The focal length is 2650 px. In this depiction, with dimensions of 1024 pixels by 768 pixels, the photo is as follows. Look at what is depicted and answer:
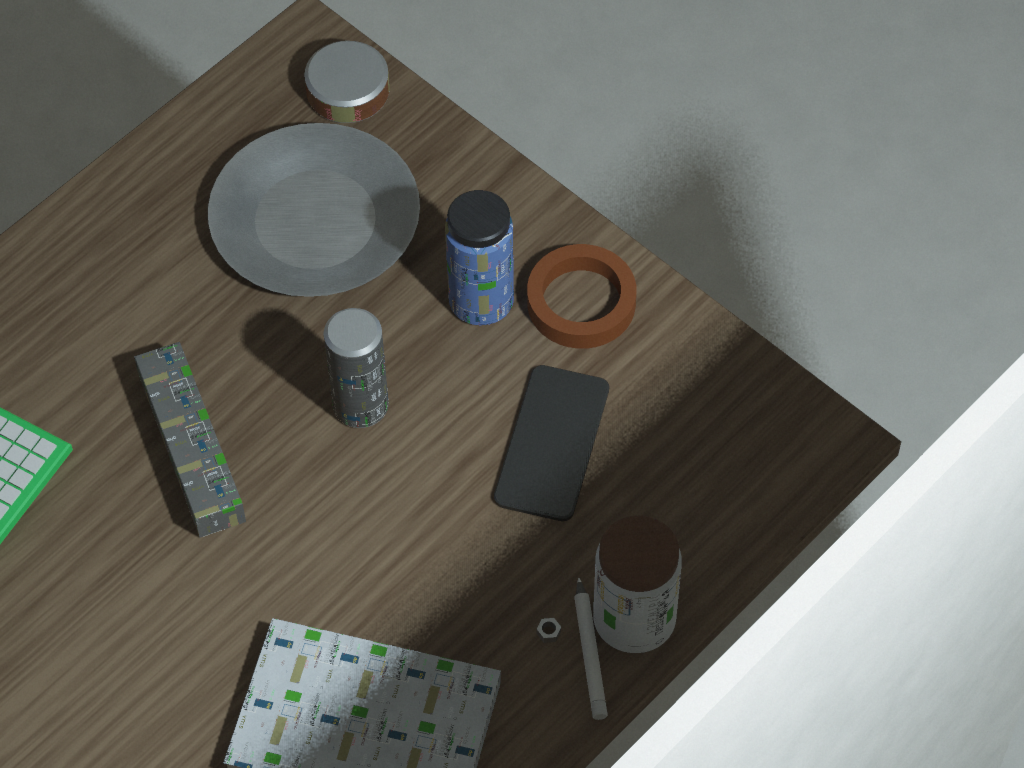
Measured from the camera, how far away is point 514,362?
254.3 centimetres

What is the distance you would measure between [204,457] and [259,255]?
24.9 centimetres

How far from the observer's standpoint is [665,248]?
354.0 cm

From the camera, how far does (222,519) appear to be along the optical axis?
243.3cm

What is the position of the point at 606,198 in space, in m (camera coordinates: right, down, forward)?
(0.128, -0.251, 3.583)

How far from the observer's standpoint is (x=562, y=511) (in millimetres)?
2447

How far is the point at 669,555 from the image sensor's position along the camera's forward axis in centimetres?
228.1

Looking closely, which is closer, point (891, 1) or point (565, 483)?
point (565, 483)

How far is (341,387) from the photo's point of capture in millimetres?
2445

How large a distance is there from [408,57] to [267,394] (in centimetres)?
127.9

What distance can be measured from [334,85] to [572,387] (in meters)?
0.417

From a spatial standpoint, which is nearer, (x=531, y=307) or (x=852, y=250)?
(x=531, y=307)

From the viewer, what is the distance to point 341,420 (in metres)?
2.502

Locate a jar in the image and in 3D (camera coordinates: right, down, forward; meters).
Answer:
[636,584], at (0.107, 0.172, 2.268)

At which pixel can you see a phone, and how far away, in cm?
(551, 443), 248.6 cm

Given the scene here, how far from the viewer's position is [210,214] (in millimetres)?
2608

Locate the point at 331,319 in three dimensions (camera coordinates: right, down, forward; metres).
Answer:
(-0.164, -0.059, 2.411)

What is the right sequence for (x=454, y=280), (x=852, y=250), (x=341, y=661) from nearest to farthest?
(x=341, y=661)
(x=454, y=280)
(x=852, y=250)

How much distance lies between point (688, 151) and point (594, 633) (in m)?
1.366
